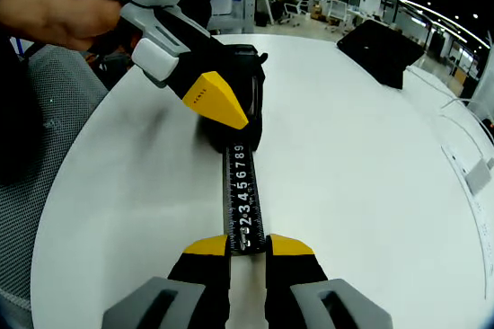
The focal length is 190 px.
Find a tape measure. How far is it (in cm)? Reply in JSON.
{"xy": [243, 218], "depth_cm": 11.8}
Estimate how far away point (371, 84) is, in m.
0.32
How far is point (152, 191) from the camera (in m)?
0.15
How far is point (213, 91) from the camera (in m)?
0.13
